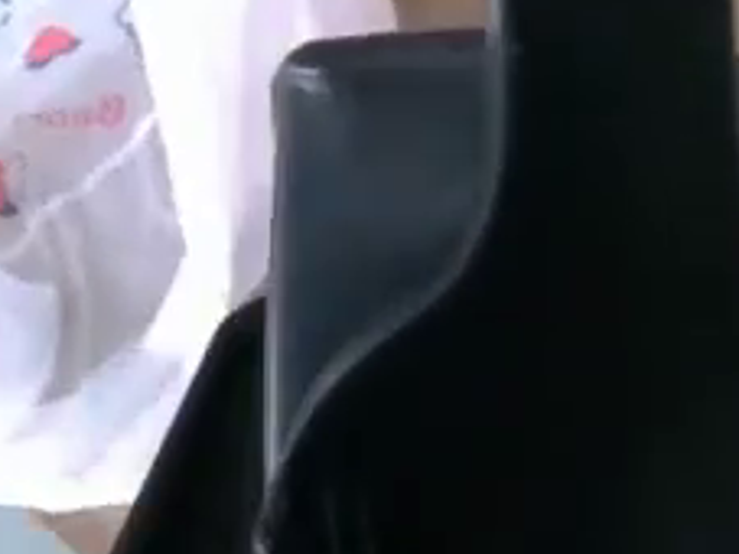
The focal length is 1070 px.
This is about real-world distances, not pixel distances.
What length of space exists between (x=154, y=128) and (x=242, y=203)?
0.477ft

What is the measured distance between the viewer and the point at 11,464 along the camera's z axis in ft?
1.463

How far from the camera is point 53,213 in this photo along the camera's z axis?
57.4cm

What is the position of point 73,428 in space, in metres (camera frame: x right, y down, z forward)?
(-0.137, 0.071, 0.489)

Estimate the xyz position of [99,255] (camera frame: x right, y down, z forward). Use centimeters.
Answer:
(-13.9, -1.0, 55.0)

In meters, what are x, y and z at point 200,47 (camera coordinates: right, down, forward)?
(-0.064, -0.086, 0.413)

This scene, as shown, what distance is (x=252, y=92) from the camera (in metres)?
0.438

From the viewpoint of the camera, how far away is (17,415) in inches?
19.33

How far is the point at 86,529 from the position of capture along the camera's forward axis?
19.39 inches

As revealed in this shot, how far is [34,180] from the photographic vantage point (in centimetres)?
58.4

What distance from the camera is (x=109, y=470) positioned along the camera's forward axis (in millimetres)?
443

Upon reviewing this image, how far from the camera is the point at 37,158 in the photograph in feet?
1.923

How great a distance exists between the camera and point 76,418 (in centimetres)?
49.4
